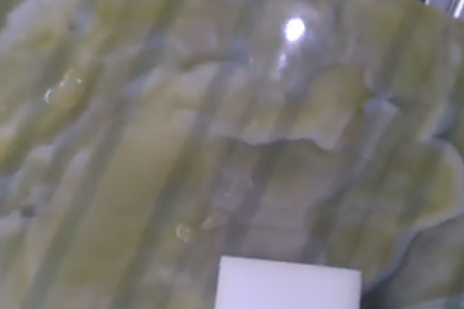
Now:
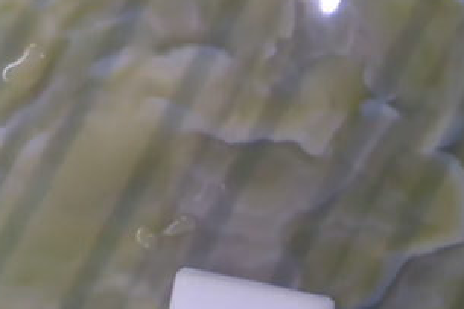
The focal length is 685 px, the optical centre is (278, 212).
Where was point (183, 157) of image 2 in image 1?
[212, 159]
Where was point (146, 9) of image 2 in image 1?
[170, 33]
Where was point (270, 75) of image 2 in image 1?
[282, 83]
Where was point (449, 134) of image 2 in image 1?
[442, 123]
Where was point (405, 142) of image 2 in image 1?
[404, 132]
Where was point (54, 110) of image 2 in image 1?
[94, 126]
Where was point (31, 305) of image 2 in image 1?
[86, 301]
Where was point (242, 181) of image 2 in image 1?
[266, 177]
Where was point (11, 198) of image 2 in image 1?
[61, 207]
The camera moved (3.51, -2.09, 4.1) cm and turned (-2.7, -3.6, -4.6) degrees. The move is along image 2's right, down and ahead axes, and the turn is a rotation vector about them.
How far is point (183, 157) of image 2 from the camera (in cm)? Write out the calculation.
In image 1: (212, 159)
Lens distortion: small
Without the rotation = (212, 159) rotated by (2.7, 3.6, 4.6) degrees = (261, 123)
Shift in x = 261 - 183 = 78 px
Pixels from centre = 261 - 278 = -17 px
Depth = (focal length · move right - pixels from centre · move ahead) / shift = (685 · 3.51 - (-17) · 4.1) / 78 = (2404.35 - (-69.7)) / 78 = 2474.05 / 78 = 31.7 cm
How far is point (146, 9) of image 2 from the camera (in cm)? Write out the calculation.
In image 1: (170, 33)
Lens distortion: small
Without the rotation = (170, 33) rotated by (2.7, 3.6, 4.6) degrees = (229, -7)
Shift in x = 229 - 146 = 83 px
Pixels from centre = 229 - 278 = -49 px
Depth = (focal length · move right - pixels from centre · move ahead) / shift = (685 · 3.51 - (-49) · 4.1) / 83 = (2404.35 - (-200.9)) / 83 = 2605.25 / 83 = 31.4 cm
